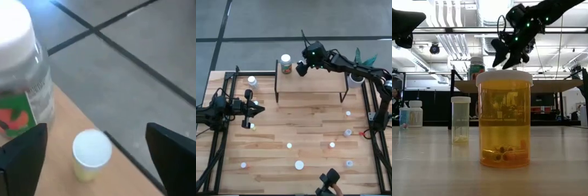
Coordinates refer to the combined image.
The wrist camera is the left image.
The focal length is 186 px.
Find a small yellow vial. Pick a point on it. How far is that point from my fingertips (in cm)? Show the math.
Where the fingertips would meet: pixel (101, 133), depth ≈ 10.9 cm
Small yellow vial: pixel (90, 151), depth ≈ 12.1 cm
Forward = object depth − fingertip depth = 12.1 − 10.9 = 1.2 cm
Right of the fingertips ≈ -0.6 cm
Down from the fingertips ≈ 1.4 cm
Straight-line distance = √(forward² + right² + down²) = √(1.2² + (-0.6)² + 1.4²) = 1.9 cm
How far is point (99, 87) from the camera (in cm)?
143.9
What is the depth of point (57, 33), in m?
1.775
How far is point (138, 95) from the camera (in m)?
1.419
